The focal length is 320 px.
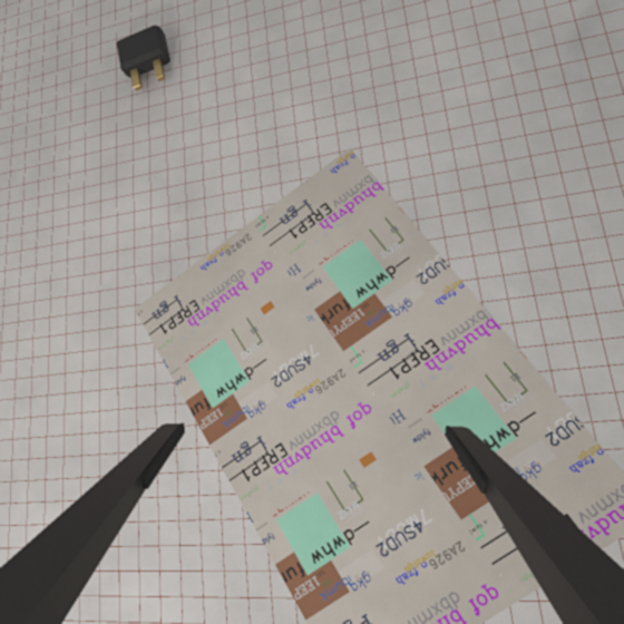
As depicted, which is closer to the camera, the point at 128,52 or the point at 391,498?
the point at 391,498

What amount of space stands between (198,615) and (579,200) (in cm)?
37.4

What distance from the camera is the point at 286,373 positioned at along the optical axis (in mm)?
227

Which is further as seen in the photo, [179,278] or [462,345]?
[179,278]

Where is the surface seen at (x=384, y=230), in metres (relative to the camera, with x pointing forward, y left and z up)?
(0.229, -0.052, 0.059)

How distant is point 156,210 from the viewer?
265 mm

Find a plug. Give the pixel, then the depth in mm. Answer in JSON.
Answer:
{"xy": [144, 55], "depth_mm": 272}

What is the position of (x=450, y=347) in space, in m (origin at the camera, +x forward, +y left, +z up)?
(0.211, -0.091, -0.023)

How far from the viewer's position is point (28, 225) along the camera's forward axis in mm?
286

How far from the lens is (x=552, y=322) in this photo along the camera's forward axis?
0.666 feet

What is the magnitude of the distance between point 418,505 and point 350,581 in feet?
0.211

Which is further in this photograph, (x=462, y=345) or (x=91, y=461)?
(x=91, y=461)

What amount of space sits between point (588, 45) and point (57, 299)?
1.463ft

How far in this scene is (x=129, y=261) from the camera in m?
0.263

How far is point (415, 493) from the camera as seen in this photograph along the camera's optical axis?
0.664 feet

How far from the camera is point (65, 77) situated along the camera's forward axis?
0.303 metres

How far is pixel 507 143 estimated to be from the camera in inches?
8.79

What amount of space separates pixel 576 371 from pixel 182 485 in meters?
0.272
